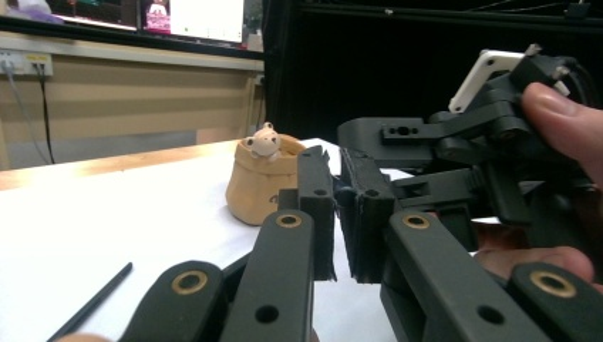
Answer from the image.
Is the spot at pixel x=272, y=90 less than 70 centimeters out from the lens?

No

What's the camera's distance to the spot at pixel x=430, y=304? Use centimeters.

Estimated at 5.6 centimeters.

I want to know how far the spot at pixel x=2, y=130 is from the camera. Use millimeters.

Close to 1187 millimeters.

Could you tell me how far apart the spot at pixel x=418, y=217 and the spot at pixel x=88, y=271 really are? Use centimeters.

Close to 25.4 centimeters.

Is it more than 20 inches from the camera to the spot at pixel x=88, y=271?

No

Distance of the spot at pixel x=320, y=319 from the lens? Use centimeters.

22.7 centimeters, roughly.

